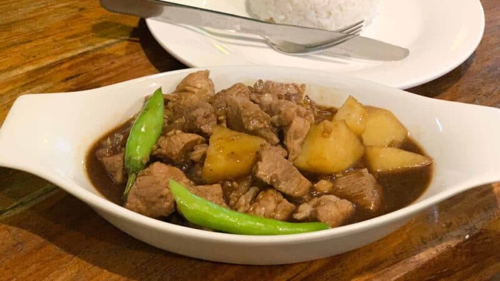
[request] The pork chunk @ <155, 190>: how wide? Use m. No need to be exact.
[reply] about 0.03 m
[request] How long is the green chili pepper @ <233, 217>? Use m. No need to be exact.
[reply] about 0.07 m
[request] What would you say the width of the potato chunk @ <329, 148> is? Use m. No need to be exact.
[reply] about 0.04 m
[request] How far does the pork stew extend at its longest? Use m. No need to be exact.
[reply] about 0.18 m
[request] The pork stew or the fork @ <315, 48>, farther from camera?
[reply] the fork
